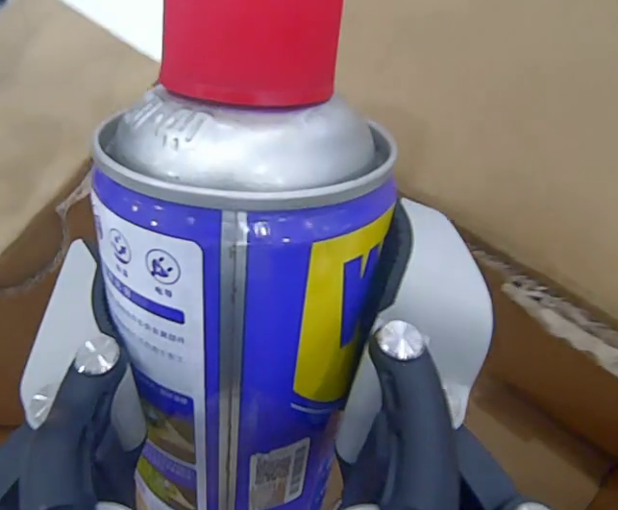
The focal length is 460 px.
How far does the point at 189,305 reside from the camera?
82 mm

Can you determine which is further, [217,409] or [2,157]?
[2,157]

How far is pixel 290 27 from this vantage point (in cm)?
7.5

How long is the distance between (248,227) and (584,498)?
300mm

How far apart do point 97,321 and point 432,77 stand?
0.138 meters

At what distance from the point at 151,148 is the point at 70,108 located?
0.591 ft

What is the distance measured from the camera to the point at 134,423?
0.293 feet

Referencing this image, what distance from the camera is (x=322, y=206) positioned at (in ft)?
0.266

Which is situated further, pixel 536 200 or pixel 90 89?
pixel 90 89

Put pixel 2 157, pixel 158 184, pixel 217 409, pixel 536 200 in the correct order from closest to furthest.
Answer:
pixel 158 184 < pixel 217 409 < pixel 536 200 < pixel 2 157

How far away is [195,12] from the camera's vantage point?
0.072 metres

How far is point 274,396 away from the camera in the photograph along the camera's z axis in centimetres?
9.5

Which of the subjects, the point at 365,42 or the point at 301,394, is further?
the point at 365,42

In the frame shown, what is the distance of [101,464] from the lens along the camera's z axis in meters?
0.076

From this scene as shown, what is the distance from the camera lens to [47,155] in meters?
0.212

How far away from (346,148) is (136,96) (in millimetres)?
171

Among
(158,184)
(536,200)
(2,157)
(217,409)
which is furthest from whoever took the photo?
(2,157)

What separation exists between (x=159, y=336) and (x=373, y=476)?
0.047m

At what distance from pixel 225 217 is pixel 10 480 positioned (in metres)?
0.057

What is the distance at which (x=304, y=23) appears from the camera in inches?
2.98

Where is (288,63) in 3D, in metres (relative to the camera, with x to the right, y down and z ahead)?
(-0.004, -0.033, 0.077)

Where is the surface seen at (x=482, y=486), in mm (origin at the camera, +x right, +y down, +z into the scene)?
(30, 41, 84)

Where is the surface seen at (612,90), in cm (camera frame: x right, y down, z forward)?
(9.3, -5.0, 14.5)
